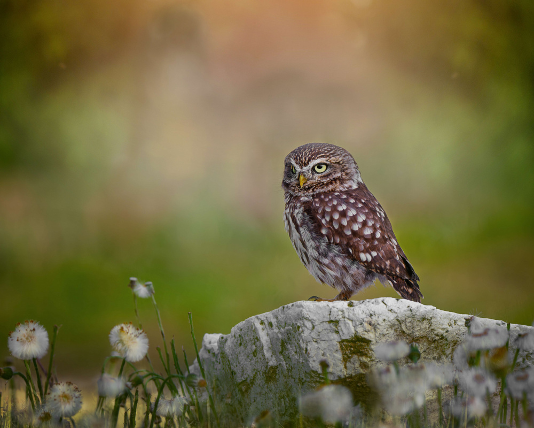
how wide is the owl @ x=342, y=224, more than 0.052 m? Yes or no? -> Yes
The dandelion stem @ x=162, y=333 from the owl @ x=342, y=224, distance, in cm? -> ~21.3 cm
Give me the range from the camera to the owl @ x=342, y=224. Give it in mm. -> ~584 mm
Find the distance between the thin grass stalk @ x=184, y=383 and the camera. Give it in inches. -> ~18.7 in
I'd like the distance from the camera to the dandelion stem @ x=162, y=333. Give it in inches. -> ~19.8 in
